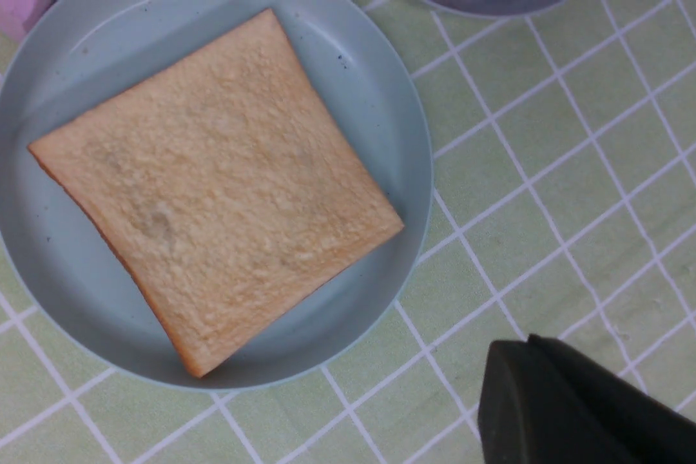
Question: How wide must the gripper open to fit around the slice at (208,168)?
A: 11 cm
B: 16 cm
Answer: A: 11 cm

Question: What's the camera's distance to the grey-blue plate at (102,42)?
A: 13 cm
B: 35 cm
C: 25 cm
D: 18 cm
Answer: C: 25 cm

